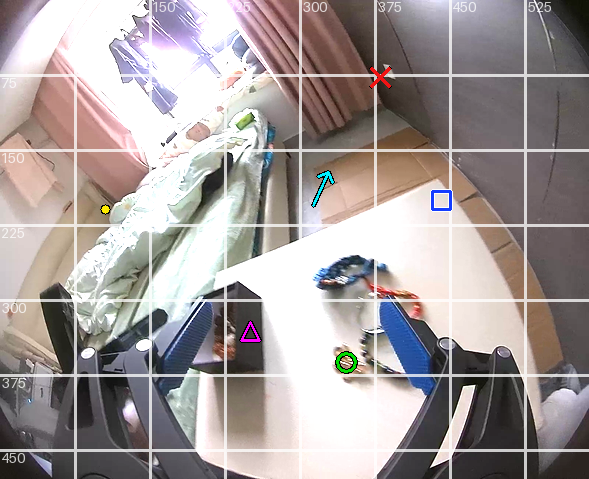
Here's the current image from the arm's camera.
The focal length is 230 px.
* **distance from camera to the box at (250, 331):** 28.2 cm
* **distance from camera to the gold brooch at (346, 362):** 21.9 cm
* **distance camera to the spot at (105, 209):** 184.1 cm
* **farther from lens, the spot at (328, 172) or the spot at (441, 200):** The spot at (328, 172)
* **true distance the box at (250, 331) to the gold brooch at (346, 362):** 13.4 cm
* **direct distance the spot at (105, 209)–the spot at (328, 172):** 237.1 cm
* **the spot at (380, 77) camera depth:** 112.7 cm
